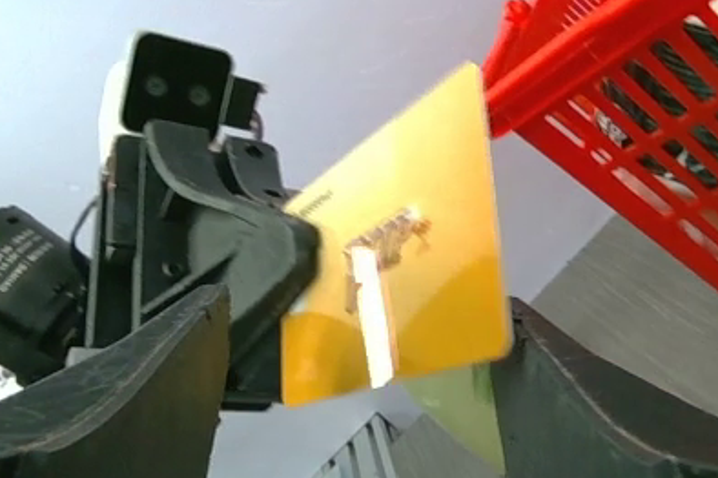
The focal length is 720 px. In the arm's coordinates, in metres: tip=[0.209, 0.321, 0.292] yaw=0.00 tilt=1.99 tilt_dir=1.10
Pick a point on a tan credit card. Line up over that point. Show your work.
Tan credit card: pixel (405, 210)
Going straight down, the gripper lands at: (375, 328)
Gap right in the image: about 0.021 m
Gap up in the image: about 0.006 m
Image right, in the arm's axes = (cos(yaw), sin(yaw)) = (cos(0.00), sin(0.00)) = (1.000, 0.000)
Image up, in the arm's axes = (-sin(yaw), cos(yaw)) = (0.000, 1.000)
Move = gap right * image right + gap up * image up = 0.021 * (1.000, 0.000) + 0.006 * (0.000, 1.000) = (0.021, 0.006) m
New position = tip + move = (0.209, 0.321) + (0.021, 0.006) = (0.230, 0.327) m
Distance to move = sqrt(0.021^2 + 0.006^2) = 0.022 m
Already lined up (within 0.02 m)? 0.022 >= 0.02, so no
